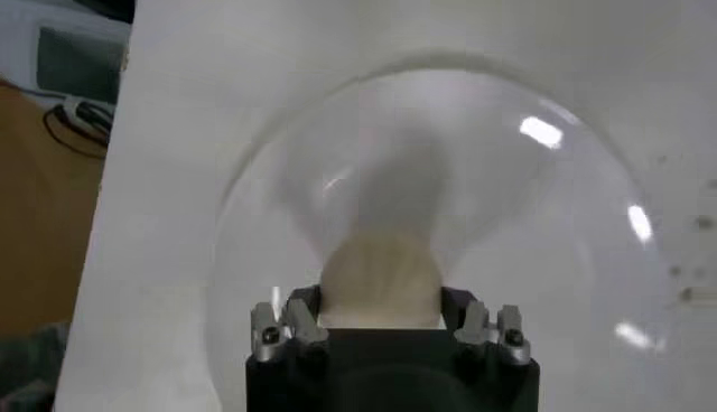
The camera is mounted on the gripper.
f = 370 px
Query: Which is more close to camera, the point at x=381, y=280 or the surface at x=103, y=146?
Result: The point at x=381, y=280
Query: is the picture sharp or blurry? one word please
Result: blurry
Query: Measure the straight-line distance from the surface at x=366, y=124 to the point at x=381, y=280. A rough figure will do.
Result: 108 mm
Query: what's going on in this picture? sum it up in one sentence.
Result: a black gripper with metal fittings is at a pale, rounded object over a shiny white round dish on a white table.
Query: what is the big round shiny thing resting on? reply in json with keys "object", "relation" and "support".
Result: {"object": "white round dish", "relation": "on", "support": "white tabletop"}
